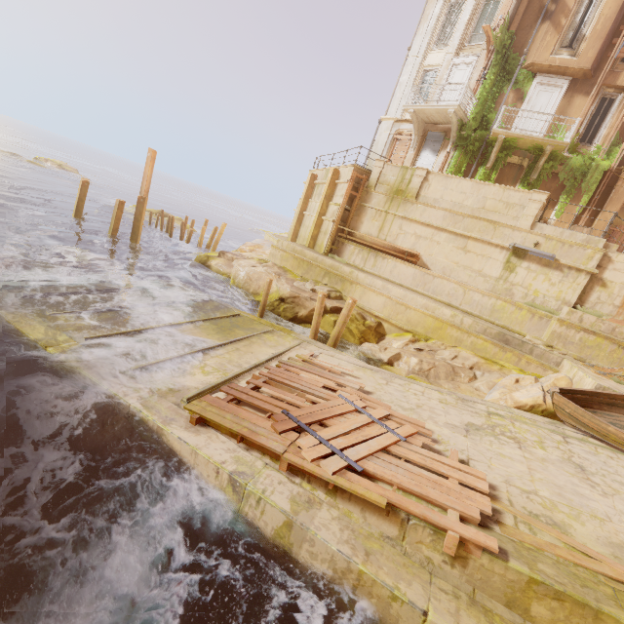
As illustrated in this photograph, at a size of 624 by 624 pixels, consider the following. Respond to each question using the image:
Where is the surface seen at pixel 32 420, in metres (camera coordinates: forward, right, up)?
(5.59, -5.00, -1.95)

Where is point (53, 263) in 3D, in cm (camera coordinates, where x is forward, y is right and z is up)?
(1226, -1017, 190)

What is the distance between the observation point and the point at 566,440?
7.62 metres

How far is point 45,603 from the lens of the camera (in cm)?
353

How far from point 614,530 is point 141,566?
7129mm

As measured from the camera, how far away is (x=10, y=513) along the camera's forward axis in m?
4.29

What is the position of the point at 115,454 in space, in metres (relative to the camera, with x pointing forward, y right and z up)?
(5.45, -3.43, -2.50)

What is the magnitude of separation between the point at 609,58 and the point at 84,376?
25.5 m

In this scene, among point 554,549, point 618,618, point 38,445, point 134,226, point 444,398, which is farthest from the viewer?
point 134,226

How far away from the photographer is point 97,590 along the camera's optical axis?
3.79 meters

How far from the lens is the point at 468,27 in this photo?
60.9ft

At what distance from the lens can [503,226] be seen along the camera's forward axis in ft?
44.7

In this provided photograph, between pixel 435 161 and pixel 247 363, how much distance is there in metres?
18.2

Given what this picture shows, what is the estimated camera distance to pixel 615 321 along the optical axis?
11.7 meters

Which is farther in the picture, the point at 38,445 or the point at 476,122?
the point at 476,122

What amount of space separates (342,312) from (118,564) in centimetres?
907

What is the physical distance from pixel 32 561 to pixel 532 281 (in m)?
16.3

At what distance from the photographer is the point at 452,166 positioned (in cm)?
1856

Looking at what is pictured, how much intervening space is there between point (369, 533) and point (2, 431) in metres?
6.29

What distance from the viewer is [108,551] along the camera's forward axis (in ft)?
13.9

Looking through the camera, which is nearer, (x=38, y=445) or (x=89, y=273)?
(x=38, y=445)

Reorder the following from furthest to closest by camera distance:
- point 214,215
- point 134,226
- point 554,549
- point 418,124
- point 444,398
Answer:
point 214,215, point 418,124, point 134,226, point 444,398, point 554,549

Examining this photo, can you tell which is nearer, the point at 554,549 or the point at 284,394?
the point at 554,549
